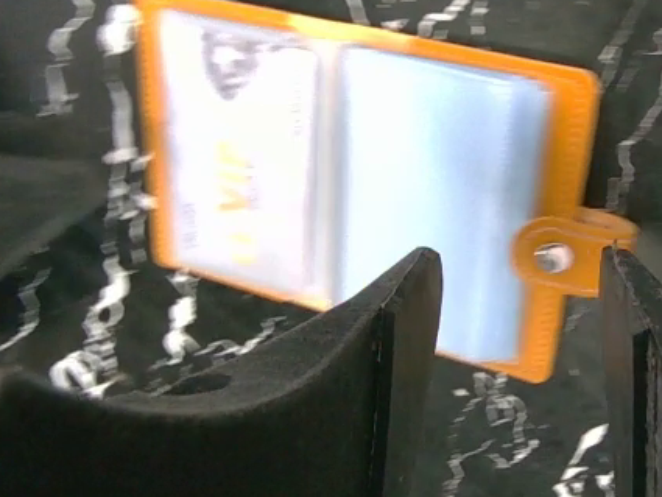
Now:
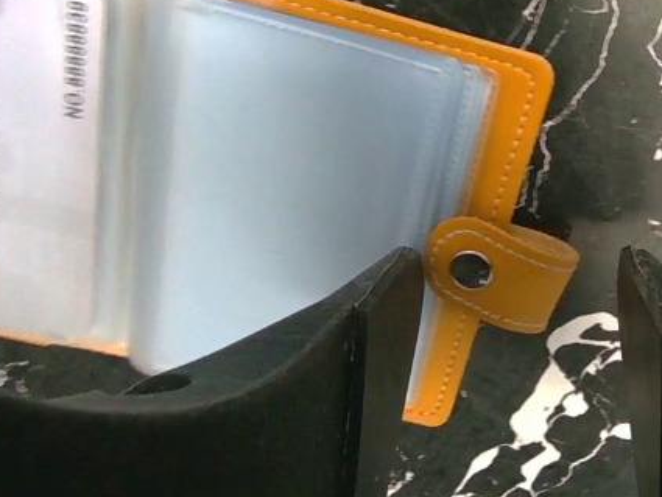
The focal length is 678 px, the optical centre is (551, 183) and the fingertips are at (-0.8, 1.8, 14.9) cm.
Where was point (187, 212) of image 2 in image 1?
[356, 200]
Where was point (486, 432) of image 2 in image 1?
[594, 410]
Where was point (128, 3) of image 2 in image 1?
[328, 60]
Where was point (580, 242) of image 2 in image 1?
[656, 241]
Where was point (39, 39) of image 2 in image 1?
[278, 86]
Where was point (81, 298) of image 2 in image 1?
[298, 264]
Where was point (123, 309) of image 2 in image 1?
[324, 272]
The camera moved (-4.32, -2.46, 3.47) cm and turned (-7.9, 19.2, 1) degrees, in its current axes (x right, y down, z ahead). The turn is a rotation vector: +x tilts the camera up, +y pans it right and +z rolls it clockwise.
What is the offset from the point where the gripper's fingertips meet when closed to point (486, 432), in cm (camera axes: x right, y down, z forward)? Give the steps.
In image 1: (594, 410)
Lens distortion: small
Without the rotation = (594, 410) rotated by (7.9, -19.2, -1) degrees = (368, 316)
Disparity in x = 368 − 486 = -118 px
Pixels from centre = 368 − 551 = -183 px
Depth = (focal length × move right − pixels from centre × move ahead) / disparity = (678 × (-4.32) − (-183) × 3.47) / (-118) = (-2928.96 − (-635.01)) / (-118) = -2293.95 / (-118) = 19.4 cm
Right of the camera = (x − centre x) × depth / focal length = (486 − 551) × 19.4 / 678 = -1.9 cm
Down from the camera = (y − centre y) × depth / focal length = (432 − 183) × 19.4 / 678 = 7.1 cm
Offset = (right, down, depth) − fingertips = (-1.9, 7.1, 19.4) − (-0.8, 1.8, 14.9) = (-1.1, 5.3, 4.5) cm
Would the fingertips close on that exact spot? no
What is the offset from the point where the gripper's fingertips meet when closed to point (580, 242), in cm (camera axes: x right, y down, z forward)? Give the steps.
In image 1: (656, 241)
Lens distortion: small
Without the rotation = (656, 241) rotated by (7.9, -19.2, -1) degrees = (426, 147)
Disparity in x = 426 − 580 = -154 px
Pixels from centre = 426 − 551 = -125 px
Depth = (focal length × move right − pixels from centre × move ahead) / disparity = (678 × (-4.32) − (-125) × 3.47) / (-154) = (-2928.96 − (-433.75)) / (-154) = -2495.21 / (-154) = 16.2 cm
Right of the camera = (x − centre x) × depth / focal length = (580 − 551) × 16.2 / 678 = 0.7 cm
Down from the camera = (y − centre y) × depth / focal length = (242 − 183) × 16.2 / 678 = 1.4 cm
Offset = (right, down, depth) − fingertips = (0.7, 1.4, 16.2) − (-0.8, 1.8, 14.9) = (1.5, -0.4, 1.3) cm
Would the fingertips close on that exact spot? maybe
